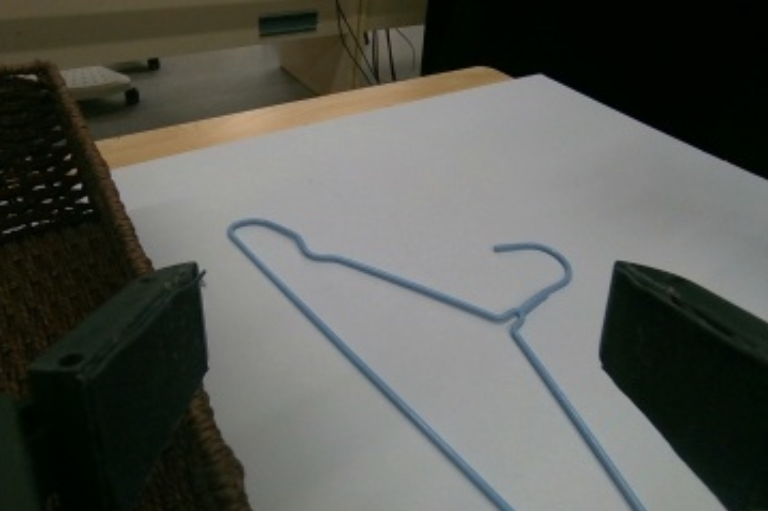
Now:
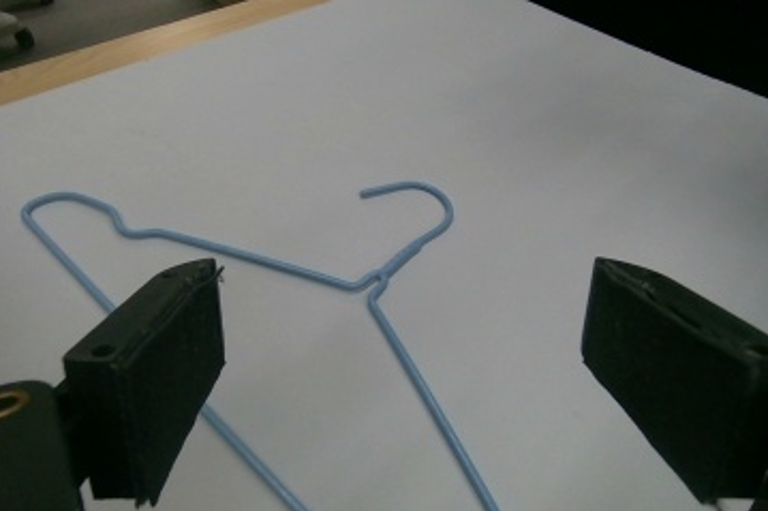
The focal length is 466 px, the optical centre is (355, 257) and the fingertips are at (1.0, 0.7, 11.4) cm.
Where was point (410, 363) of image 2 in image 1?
[552, 382]
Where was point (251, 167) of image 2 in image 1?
[403, 217]
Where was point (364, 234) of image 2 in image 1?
[500, 279]
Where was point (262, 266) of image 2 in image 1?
[422, 294]
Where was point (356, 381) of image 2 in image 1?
[508, 391]
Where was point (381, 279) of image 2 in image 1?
[520, 315]
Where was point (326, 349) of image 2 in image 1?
[481, 364]
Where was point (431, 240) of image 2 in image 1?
[555, 291]
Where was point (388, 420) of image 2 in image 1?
[538, 423]
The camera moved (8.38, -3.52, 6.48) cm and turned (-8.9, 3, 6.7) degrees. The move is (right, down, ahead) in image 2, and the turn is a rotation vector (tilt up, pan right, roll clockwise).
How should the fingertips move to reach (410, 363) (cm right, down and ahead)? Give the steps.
Same point in image 1: (552, 382)
Lens distortion: small
Corrected for the turn = (552, 382) rotated by (8.9, -3, -6.7) degrees = (528, 284)
Parallax in x = 528 - 410 = 118 px
Pixels from centre = 528 - 355 = 173 px
Depth = (focal length * move right - pixels from centre * move ahead) / parallax = (466 * 8.38 - 173 * 6.48) / 118 = (3905.08 - 1121.04) / 118 = 2784.04 / 118 = 23.6 cm
Right of the camera = (x - centre x) * depth / focal length = (410 - 355) * 23.6 / 466 = 2.8 cm
Down from the camera = (y - centre y) * depth / focal length = (363 - 257) * 23.6 / 466 = 5.4 cm
From the fingertips = (right, down, depth) - fingertips = (2.8, 5.4, 23.6) - (1.0, 0.7, 11.4) = (1.8, 4.7, 12.2) cm
Would the fingertips close on that exact spot? no
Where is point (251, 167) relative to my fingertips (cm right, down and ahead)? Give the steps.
Same point in image 1: (403, 217)
Lens distortion: small
Corrected for the turn = (403, 217) rotated by (8.9, -3, -6.7) degrees = (370, 139)
Parallax in x = 370 - 251 = 119 px
Pixels from centre = 370 - 355 = 15 px
Depth = (focal length * move right - pixels from centre * move ahead) / parallax = (466 * 8.38 - 15 * 6.48) / 119 = (3905.08 - 97.2) / 119 = 3807.88 / 119 = 32.0 cm
Right of the camera = (x - centre x) * depth / focal length = (251 - 355) * 32.0 / 466 = -7.1 cm
Down from the camera = (y - centre y) * depth / focal length = (167 - 257) * 32.0 / 466 = -6.2 cm
From the fingertips = (right, down, depth) - fingertips = (-7.1, -6.2, 32.0) - (1.0, 0.7, 11.4) = (-8.1, -6.9, 20.6) cm
Would the fingertips close on that exact spot? no
